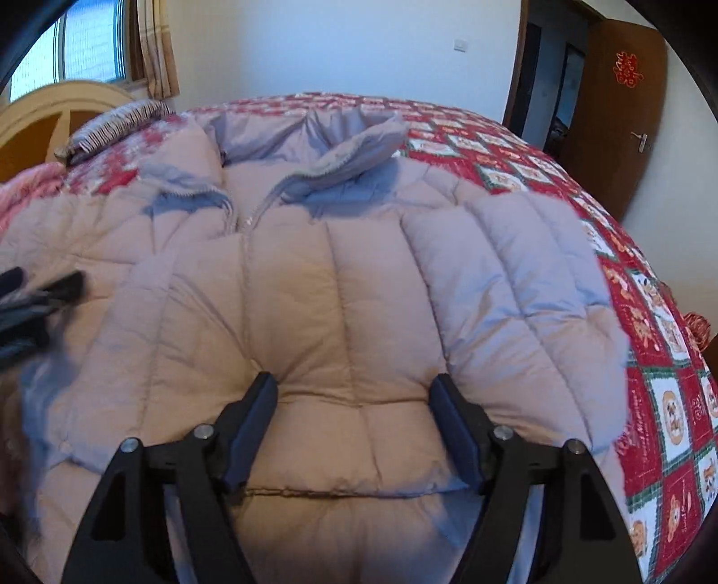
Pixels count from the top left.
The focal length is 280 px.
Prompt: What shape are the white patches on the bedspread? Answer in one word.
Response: Square

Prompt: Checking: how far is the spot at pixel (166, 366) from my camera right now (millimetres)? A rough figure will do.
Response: 98 mm

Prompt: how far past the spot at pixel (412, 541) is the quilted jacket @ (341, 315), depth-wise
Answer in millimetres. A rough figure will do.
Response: 57 mm

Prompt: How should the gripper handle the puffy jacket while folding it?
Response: Pinch the fabric gently and fold it over slowly, so that the cloth and zip don't snag.

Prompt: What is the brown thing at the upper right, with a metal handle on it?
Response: An open door

